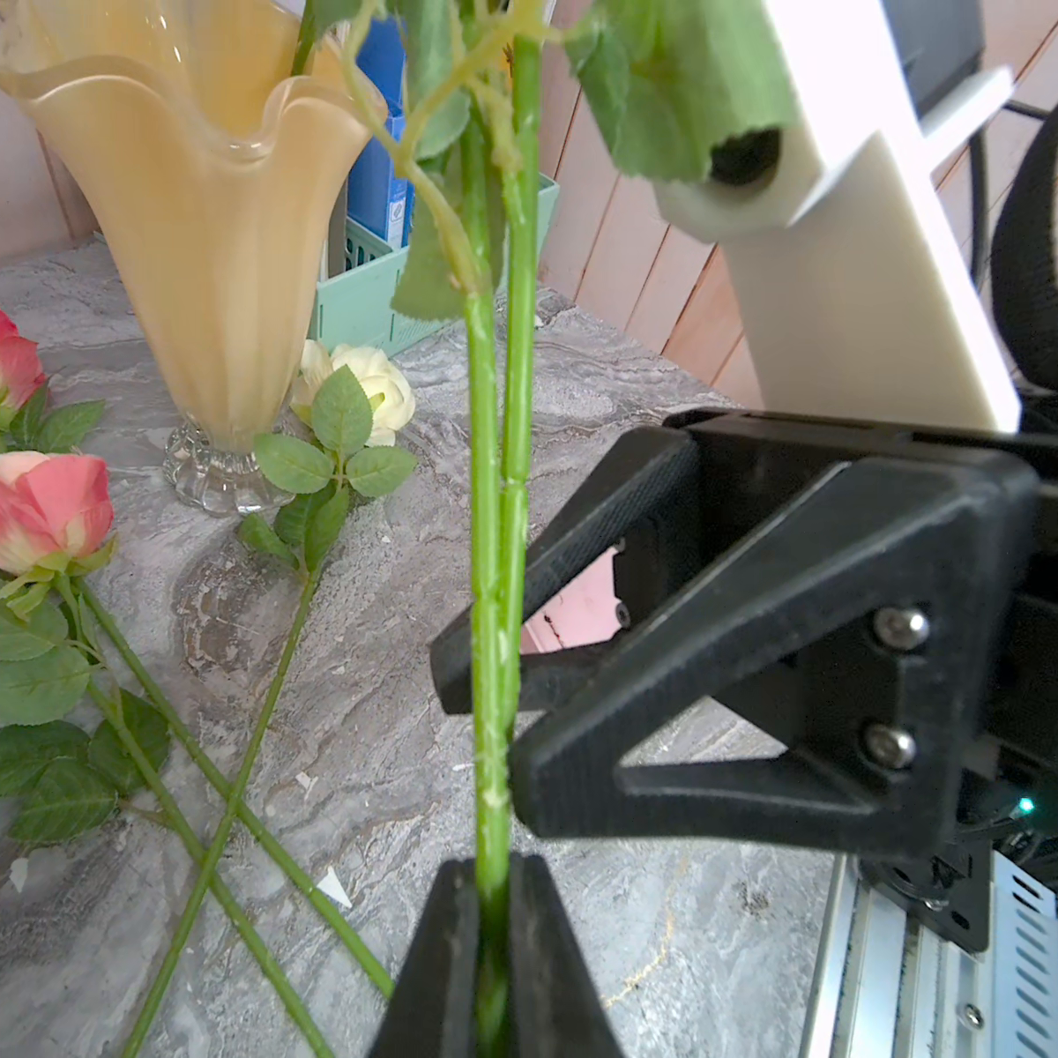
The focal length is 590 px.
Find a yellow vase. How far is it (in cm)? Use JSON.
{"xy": [210, 148], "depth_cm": 20.9}
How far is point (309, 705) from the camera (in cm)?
32.0
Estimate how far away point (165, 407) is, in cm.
41.8
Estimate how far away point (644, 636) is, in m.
0.094
